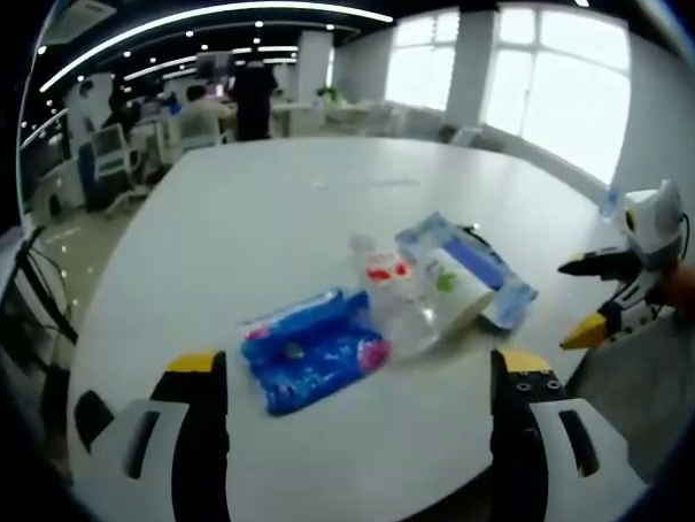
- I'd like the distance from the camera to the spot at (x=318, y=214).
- 17.3 in
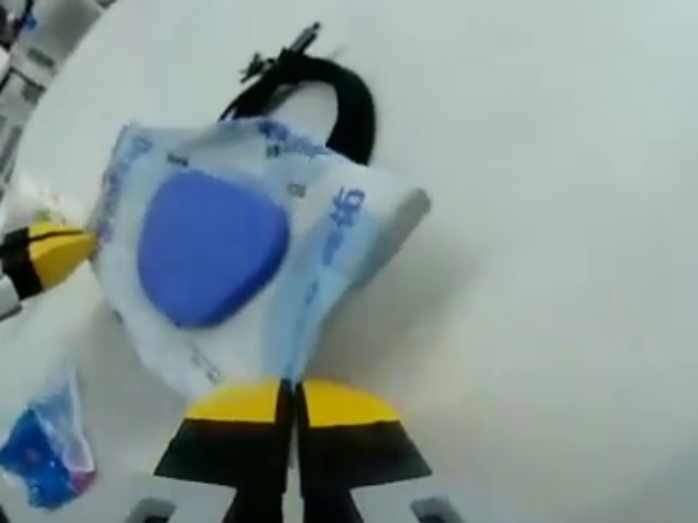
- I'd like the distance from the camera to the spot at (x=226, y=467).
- 2.8 in
